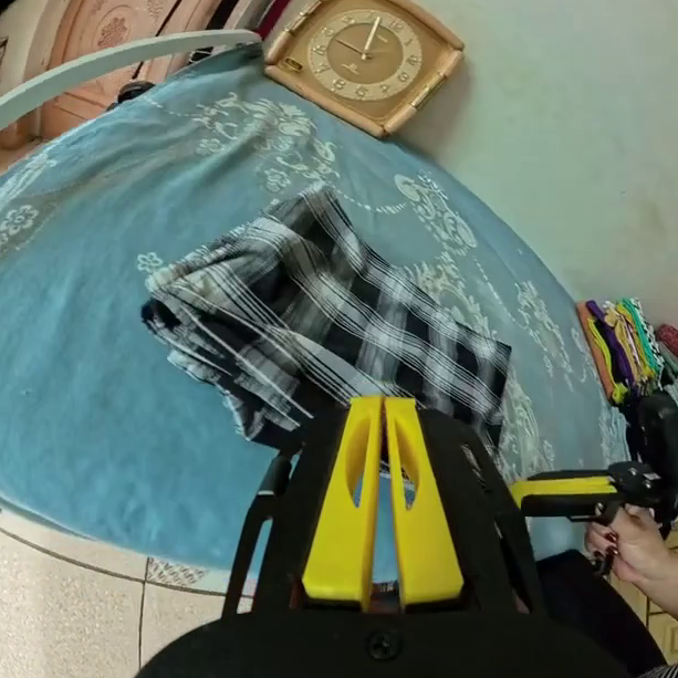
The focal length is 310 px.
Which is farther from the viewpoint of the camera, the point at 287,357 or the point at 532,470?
the point at 532,470

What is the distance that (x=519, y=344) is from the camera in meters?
0.58

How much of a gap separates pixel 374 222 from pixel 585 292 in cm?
119.2

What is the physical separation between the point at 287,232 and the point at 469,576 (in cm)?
27.9

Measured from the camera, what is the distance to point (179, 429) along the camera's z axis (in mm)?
204

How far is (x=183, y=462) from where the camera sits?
0.19 meters

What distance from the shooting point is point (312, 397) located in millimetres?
223

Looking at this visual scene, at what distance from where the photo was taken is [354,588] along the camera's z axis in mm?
52

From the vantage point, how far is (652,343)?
2.573 feet

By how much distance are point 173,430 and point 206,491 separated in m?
0.05

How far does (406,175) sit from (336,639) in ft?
2.67

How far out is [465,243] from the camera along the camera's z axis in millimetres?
673

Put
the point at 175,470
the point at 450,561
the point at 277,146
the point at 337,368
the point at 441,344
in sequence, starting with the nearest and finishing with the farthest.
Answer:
the point at 450,561 < the point at 175,470 < the point at 337,368 < the point at 441,344 < the point at 277,146

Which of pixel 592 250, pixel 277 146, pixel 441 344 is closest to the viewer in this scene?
pixel 441 344

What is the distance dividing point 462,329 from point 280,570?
412 mm

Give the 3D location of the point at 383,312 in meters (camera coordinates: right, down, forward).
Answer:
(0.049, -0.030, 0.351)

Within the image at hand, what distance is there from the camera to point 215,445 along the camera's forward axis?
0.691 ft

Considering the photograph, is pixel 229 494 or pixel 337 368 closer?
pixel 229 494

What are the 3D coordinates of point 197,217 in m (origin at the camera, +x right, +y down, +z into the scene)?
(-0.154, -0.136, 0.318)

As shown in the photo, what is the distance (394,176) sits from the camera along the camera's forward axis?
2.152ft

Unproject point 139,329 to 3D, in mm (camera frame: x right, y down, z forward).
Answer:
(-157, -15, 225)

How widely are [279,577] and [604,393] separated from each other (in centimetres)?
125.1

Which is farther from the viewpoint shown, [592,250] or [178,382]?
[592,250]
